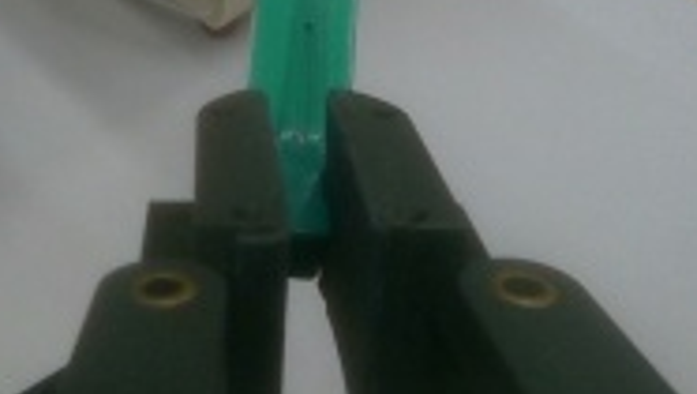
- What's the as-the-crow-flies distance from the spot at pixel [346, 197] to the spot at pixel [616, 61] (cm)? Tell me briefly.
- roughly 29.1 cm
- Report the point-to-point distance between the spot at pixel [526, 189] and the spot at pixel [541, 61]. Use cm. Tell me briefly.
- 6.9 cm or so.
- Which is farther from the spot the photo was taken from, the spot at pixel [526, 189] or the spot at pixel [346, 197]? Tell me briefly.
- The spot at pixel [526, 189] is farther.
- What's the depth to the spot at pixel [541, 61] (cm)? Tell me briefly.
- About 34.6 cm from the camera.
